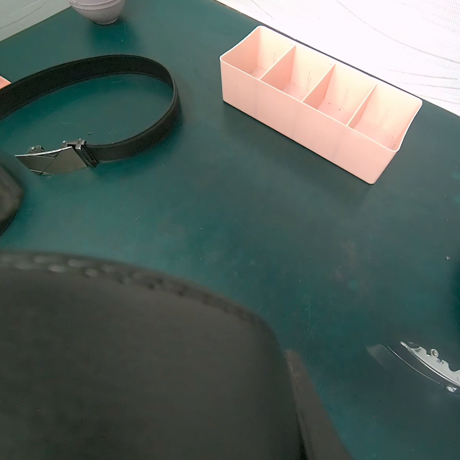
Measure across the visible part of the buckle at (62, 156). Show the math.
True size ≈ 9.1 cm
Edge pixels: (23, 164), (88, 152)
Size in pixels = √((88 - 23)² + (164 - 152)²) = 66 px
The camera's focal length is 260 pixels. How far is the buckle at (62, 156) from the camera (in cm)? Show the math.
Distance = focal length · true size / size in pixels = 260 · 9.1 / 66 = 35.8 cm
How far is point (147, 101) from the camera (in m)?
0.46
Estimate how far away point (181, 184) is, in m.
0.39
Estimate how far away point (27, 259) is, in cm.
5.6
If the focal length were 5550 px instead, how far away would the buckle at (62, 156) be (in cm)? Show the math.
Distance = focal length · true size / size in pixels = 5550 · 9.1 / 66 = 765.2 cm
